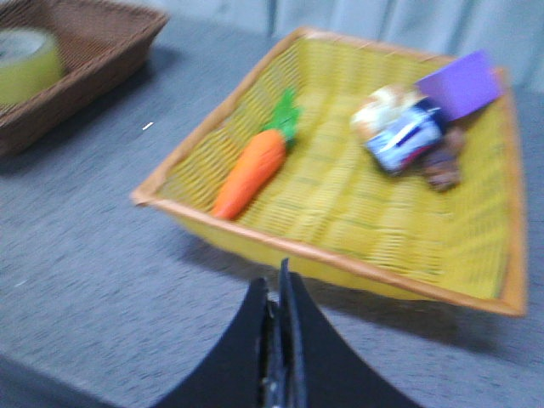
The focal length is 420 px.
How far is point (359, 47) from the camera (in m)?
0.56
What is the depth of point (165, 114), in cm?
55.1
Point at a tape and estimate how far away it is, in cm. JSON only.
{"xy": [31, 67], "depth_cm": 50.2}
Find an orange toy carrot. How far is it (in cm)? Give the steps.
Pixel: (263, 156)
Opposite edges: (245, 147), (277, 169)
Size in the image = √((277 - 245)² + (169 - 147)²) = 39 px
Actual size ≈ 4.1 cm
Depth = focal length · actual size / size in the image = 420 · 4.1 / 39 = 44.2 cm
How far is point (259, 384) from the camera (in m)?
0.07
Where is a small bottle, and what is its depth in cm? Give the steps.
Pixel: (420, 127)
Opposite edges: (377, 160), (442, 110)
Size in the image = √((442 - 377)² + (160 - 110)²) = 82 px
Actual size ≈ 8.0 cm
Depth = focal length · actual size / size in the image = 420 · 8.0 / 82 = 41.0 cm
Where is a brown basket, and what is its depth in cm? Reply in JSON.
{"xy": [104, 37], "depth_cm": 66.7}
